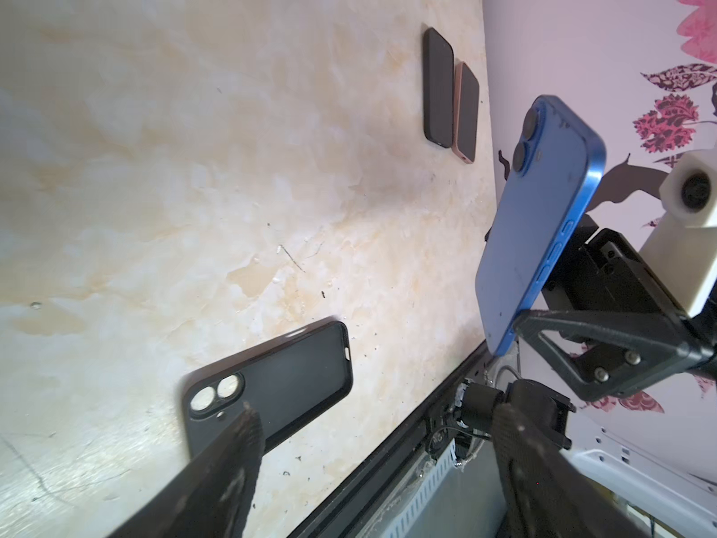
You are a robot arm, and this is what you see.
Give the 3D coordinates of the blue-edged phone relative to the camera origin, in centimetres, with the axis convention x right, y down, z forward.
8.5, -4.4, 13.8
